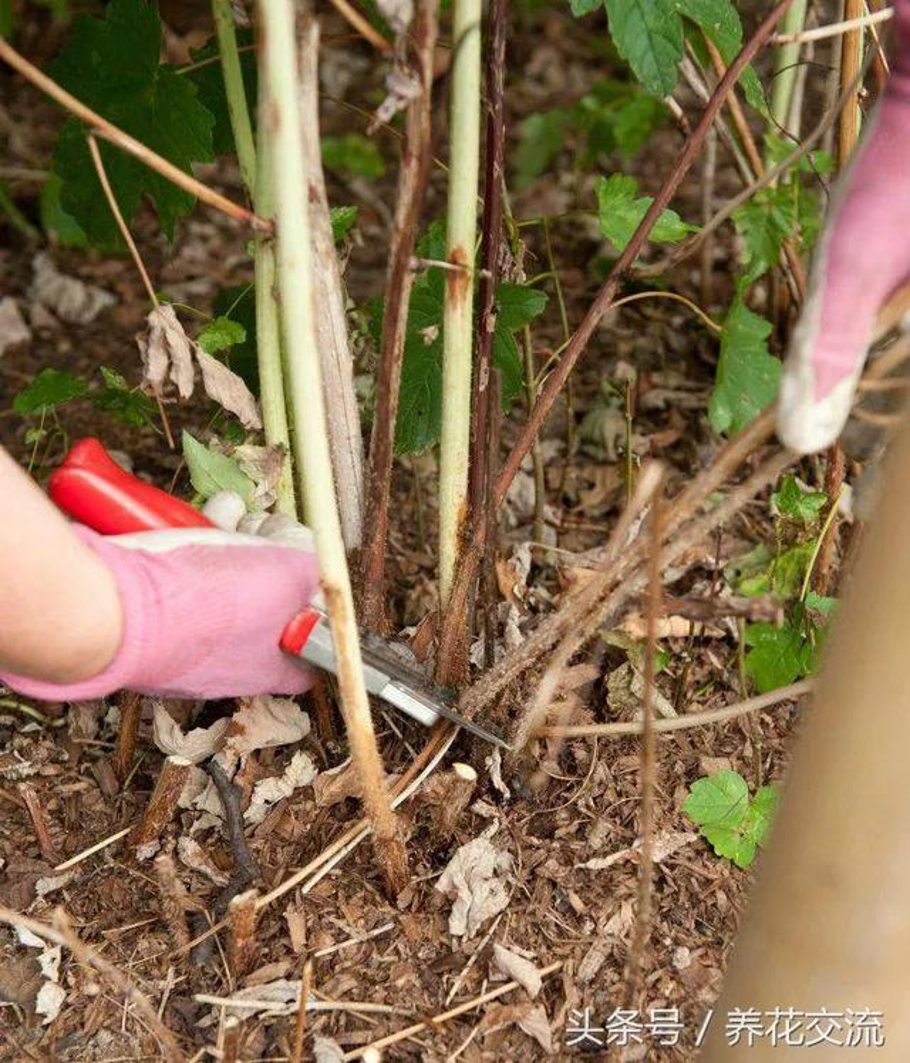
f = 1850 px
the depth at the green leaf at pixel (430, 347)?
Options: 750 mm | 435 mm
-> 750 mm
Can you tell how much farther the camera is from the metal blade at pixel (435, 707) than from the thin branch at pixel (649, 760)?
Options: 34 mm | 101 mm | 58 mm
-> 101 mm
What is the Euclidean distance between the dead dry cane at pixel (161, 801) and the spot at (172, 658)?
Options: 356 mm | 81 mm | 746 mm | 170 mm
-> 81 mm
